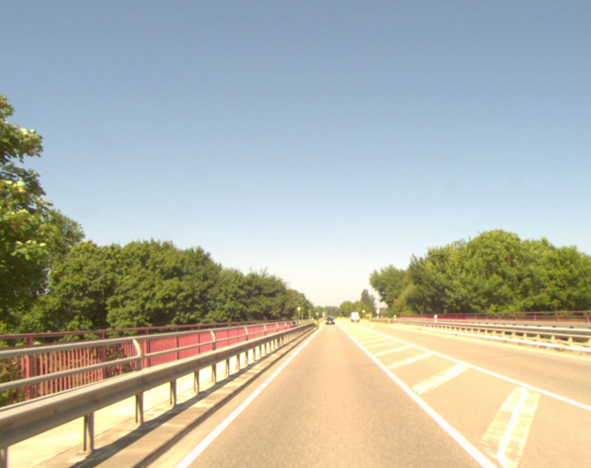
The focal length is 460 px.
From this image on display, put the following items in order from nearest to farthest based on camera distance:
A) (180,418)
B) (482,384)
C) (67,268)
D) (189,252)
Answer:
(180,418)
(482,384)
(67,268)
(189,252)

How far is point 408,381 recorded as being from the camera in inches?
422

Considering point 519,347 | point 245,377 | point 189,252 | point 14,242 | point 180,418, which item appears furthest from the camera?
point 189,252

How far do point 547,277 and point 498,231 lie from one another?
29.3 feet

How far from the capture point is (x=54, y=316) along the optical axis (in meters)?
45.2

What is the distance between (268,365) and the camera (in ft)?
48.3

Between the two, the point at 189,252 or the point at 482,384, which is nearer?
the point at 482,384

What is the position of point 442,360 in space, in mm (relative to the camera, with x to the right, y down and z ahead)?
(4985, 4230, 14822)

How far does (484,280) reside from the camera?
2128 inches

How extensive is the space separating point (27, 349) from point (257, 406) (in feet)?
12.8

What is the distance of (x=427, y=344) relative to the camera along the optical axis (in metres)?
22.1

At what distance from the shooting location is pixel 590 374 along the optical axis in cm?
1040

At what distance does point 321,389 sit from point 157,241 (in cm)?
4533

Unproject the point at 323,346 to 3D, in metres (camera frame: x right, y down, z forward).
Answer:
(1.56, 5.97, 23.84)

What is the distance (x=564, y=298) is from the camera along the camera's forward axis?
59075 mm

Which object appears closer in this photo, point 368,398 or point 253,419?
point 253,419

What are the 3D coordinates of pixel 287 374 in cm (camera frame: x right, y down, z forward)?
(-19, 406, 1297)

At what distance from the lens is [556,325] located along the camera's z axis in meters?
16.8

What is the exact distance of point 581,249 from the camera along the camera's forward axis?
6551cm

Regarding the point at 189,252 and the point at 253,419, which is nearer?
the point at 253,419

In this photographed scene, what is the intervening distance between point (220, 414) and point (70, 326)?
43311 mm

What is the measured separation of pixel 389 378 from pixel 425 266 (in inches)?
1808

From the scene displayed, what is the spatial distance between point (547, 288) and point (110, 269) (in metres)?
54.4
